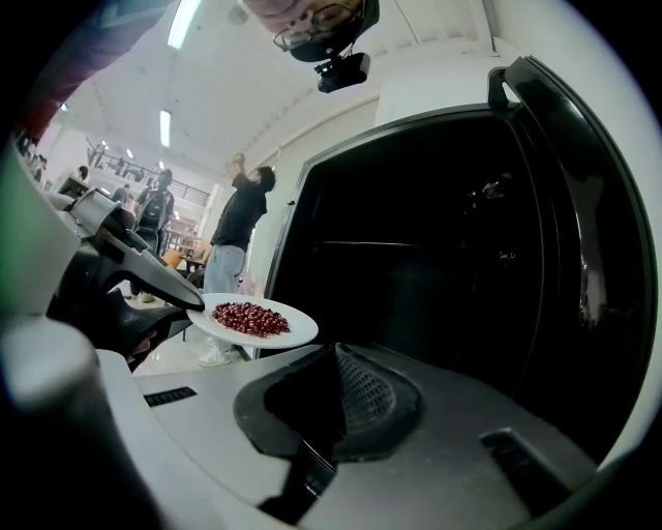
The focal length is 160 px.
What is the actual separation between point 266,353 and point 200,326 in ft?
0.559

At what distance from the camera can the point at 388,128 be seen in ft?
0.614

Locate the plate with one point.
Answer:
[295,334]

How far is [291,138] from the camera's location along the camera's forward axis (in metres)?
1.692

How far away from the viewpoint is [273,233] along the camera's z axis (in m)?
1.445

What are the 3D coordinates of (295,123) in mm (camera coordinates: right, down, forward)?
(-504, -1857, 1588)

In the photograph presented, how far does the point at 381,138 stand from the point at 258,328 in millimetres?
307

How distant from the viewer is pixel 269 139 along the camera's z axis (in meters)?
1.873

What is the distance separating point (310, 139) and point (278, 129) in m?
0.869

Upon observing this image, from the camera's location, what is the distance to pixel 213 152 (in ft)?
7.632

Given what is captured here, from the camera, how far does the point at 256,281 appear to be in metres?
1.553

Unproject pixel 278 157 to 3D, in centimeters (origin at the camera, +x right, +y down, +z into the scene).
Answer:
(-72.2, -141.6, 174.3)

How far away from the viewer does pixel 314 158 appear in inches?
11.90

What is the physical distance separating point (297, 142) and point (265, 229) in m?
1.116

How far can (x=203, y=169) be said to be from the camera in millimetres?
2739
